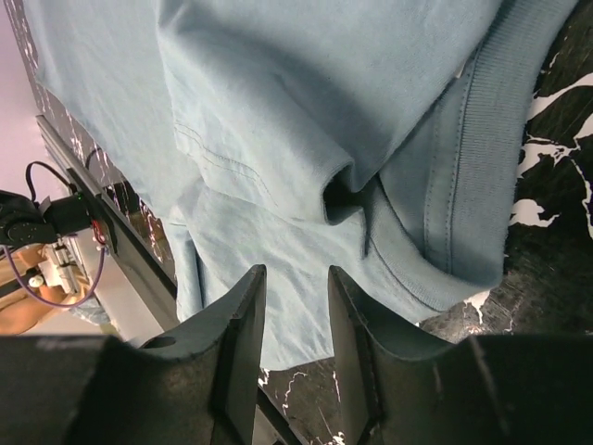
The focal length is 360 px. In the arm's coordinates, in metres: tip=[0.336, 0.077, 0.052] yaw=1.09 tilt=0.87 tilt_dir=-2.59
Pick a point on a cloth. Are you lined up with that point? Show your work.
Cloth: at (299, 138)
Where the gripper would land, going straight down: (358, 238)
Gap right in the picture ≈ -0.005 m
Gap up in the picture ≈ 0.053 m
Picture right, in the arm's axes = (cos(yaw), sin(yaw)) = (cos(1.09), sin(1.09)) = (0.462, 0.887)
Picture up, in the arm's axes = (-sin(yaw), cos(yaw)) = (-0.887, 0.462)
Move = gap right × picture right + gap up × picture up = -0.005 × (0.462, 0.887) + 0.053 × (-0.887, 0.462) = (-0.049, 0.020) m
Goal = tip + move = (0.336, 0.077) + (-0.049, 0.020) = (0.287, 0.097) m
Length of the move = √((-0.049)² + 0.020²) = 0.053 m
Lined up (within 0.02 m)? 0.053 ≥ 0.02, so no
